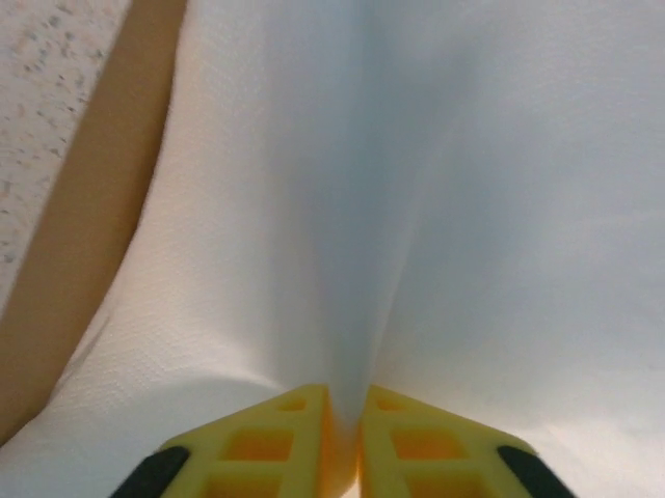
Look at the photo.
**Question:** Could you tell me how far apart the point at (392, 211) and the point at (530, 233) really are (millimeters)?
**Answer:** Approximately 34 mm.

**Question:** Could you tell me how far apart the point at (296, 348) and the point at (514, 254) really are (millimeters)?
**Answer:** Approximately 61 mm.

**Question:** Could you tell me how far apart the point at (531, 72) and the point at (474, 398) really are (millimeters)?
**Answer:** Approximately 80 mm.

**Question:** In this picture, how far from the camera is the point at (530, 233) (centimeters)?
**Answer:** I'd say 9.8 cm.

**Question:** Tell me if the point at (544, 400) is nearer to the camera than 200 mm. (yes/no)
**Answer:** yes

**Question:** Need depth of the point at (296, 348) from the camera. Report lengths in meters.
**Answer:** The depth is 0.109 m.

